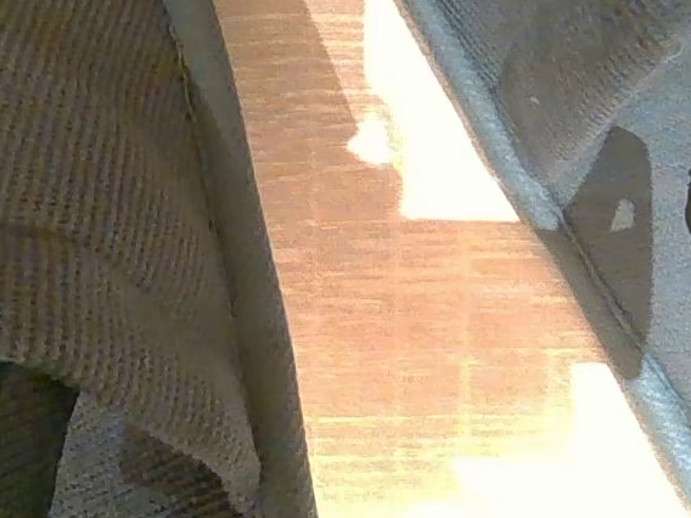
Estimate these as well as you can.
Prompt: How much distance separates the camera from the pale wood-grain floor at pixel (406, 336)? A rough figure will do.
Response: 17 cm

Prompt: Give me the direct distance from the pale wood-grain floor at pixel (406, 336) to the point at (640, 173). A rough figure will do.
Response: 6 cm

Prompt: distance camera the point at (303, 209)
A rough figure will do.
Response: 17 cm

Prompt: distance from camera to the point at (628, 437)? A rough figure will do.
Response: 17 cm

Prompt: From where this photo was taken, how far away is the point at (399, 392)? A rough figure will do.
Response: 17 cm

